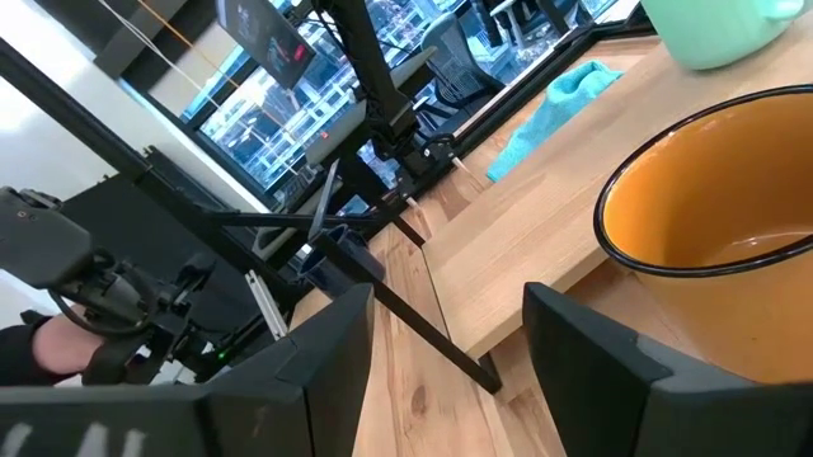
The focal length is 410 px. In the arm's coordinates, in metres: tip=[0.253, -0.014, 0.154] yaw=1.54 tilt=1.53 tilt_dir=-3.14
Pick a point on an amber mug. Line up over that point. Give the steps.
Amber mug: pixel (712, 255)
Spot straight below the gripper: below the image
Offset right in the image: about 0.093 m
Offset up in the image: about 0.121 m
Image right, in the arm's axes = (cos(yaw), sin(yaw)) = (cos(1.54), sin(1.54)) = (0.031, 1.000)
Image up, in the arm's axes = (-sin(yaw), cos(yaw)) = (-1.000, 0.031)
Move = offset right * image right + offset up * image up = 0.093 * (0.031, 1.000) + 0.121 * (-1.000, 0.031) = (-0.118, 0.097) m
New position = tip + move = (0.253, -0.014) + (-0.118, 0.097) = (0.135, 0.083) m
Distance to move = sqrt((-0.118)^2 + 0.097^2) = 0.153 m
Lined up before moving (within 0.02 m)? 0.153 >= 0.02, so no
